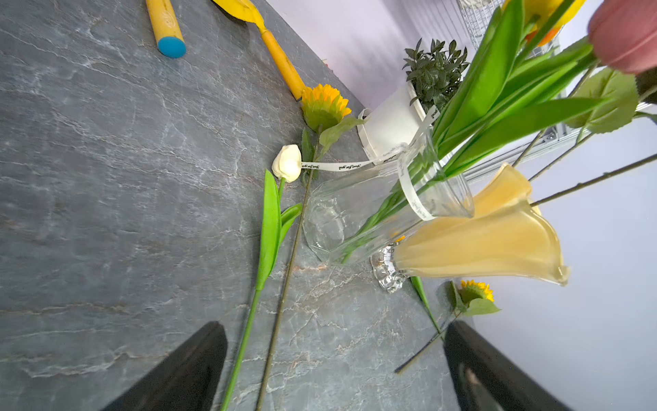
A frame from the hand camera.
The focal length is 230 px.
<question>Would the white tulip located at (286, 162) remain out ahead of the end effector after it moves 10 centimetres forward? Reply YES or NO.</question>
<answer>YES.</answer>
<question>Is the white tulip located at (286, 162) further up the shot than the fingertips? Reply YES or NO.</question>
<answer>YES.</answer>
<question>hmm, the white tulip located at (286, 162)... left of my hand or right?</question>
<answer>Left.</answer>
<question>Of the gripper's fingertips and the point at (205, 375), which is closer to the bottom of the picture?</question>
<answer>The point at (205, 375).</answer>
